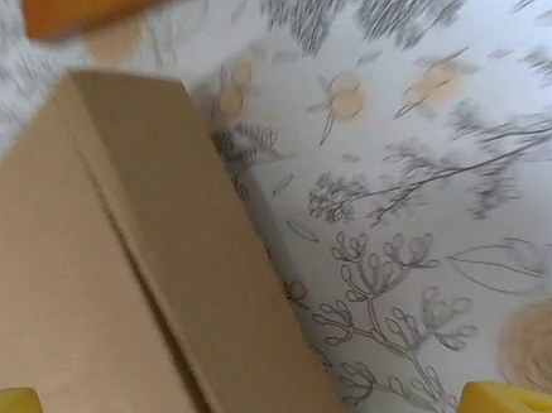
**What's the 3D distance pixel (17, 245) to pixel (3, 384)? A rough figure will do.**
It comes to 6 cm.

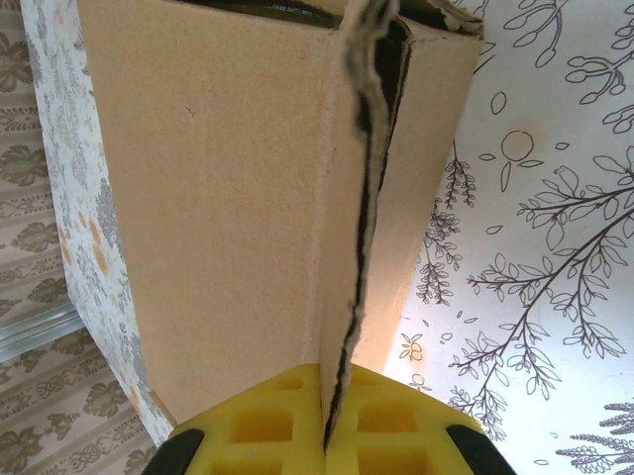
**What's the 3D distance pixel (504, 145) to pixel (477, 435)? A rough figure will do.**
It comes to 9 cm.

